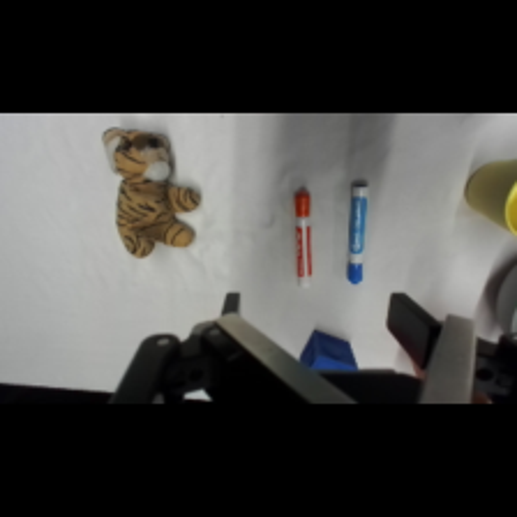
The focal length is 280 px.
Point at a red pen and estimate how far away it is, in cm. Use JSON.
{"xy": [303, 234], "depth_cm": 35.0}
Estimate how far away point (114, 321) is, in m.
0.438
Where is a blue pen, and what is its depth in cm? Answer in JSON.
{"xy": [356, 231], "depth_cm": 34.4}
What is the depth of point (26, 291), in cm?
42.9
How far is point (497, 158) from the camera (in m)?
0.318
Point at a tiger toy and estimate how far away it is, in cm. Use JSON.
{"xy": [148, 190], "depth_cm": 32.4}
